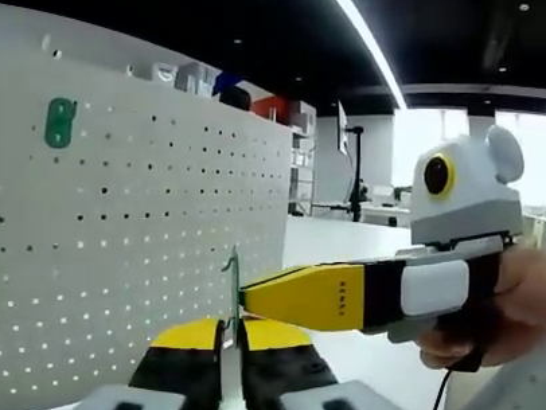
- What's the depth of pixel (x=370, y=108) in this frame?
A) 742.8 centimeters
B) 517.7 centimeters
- B
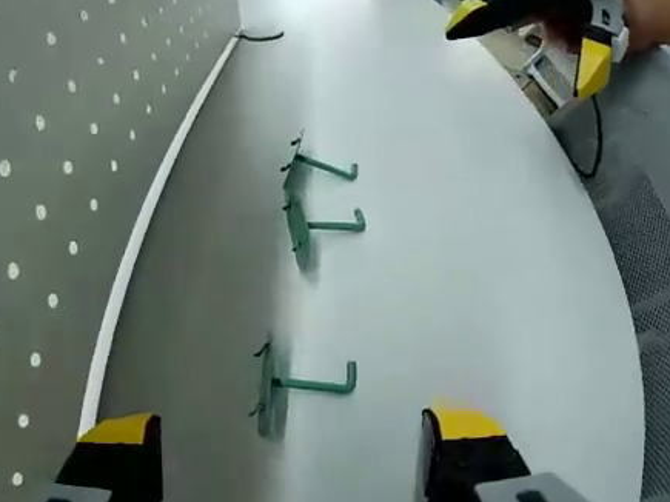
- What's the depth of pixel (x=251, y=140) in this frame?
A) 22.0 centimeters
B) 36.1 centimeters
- A
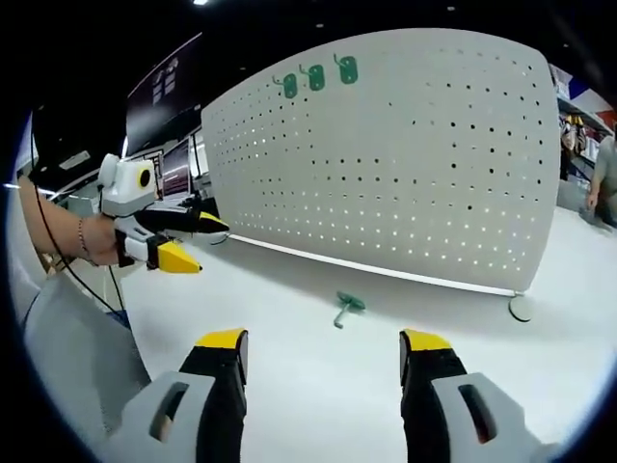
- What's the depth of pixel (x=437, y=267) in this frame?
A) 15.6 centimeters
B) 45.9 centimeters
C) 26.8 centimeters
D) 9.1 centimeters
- C
